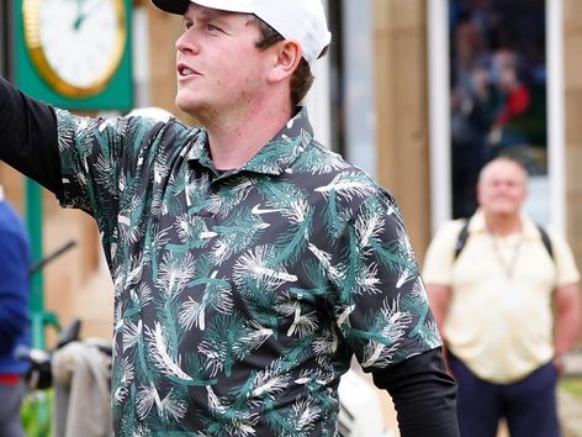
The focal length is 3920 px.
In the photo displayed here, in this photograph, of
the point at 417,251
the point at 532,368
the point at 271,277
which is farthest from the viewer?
the point at 417,251

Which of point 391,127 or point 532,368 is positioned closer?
point 532,368

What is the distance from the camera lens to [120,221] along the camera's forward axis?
7.73 metres

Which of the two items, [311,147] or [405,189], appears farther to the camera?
[405,189]

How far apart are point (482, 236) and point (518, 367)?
0.68 meters

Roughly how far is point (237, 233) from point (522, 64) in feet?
89.0

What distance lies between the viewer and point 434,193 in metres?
34.2

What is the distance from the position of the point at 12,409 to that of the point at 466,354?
351cm

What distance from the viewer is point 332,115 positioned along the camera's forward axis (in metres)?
35.5

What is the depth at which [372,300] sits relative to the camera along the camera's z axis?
7252 millimetres

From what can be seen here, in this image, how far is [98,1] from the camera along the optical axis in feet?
65.9

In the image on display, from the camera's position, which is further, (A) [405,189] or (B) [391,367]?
(A) [405,189]

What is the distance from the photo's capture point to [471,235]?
59.6ft

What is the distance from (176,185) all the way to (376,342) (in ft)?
1.78

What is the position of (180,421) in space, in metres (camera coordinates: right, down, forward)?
(-0.20, 0.37, 7.24)

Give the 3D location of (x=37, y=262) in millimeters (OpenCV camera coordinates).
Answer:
(-1147, 198, 17739)

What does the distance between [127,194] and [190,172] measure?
285mm

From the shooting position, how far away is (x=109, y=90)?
2012cm

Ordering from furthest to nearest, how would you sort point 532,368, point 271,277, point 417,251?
point 417,251 > point 532,368 > point 271,277

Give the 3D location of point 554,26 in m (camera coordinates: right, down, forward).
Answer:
(2.26, -1.65, 33.80)

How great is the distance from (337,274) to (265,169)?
258 millimetres

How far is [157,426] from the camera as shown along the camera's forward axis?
729cm

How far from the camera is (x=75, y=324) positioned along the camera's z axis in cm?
1519
